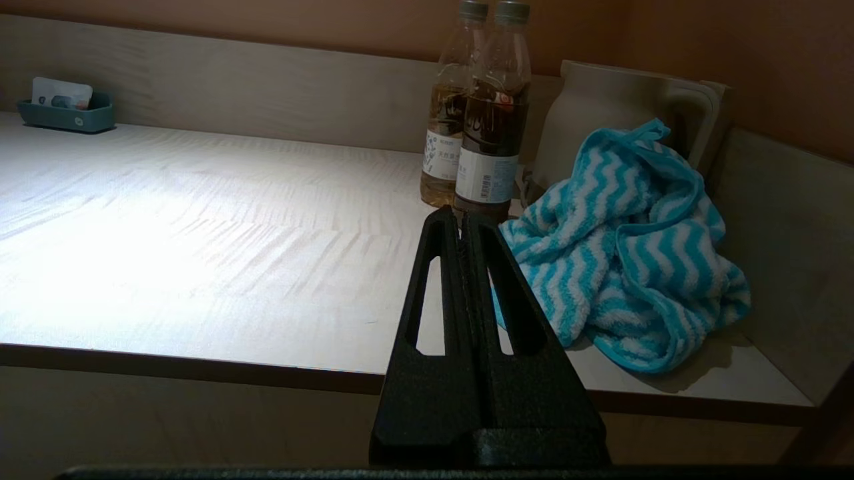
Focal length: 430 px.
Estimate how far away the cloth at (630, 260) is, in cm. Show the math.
True span ≈ 19.2 cm
Opposite edges: (575, 157), (684, 361)
Apparent span = √((684 - 575)² + (361 - 157)²) = 231 px
Depth = focal length · true span / apparent span = 430 · 19.2 / 231 = 35.7 cm
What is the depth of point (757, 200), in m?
0.365
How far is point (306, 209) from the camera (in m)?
0.512
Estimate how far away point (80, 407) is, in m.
0.299
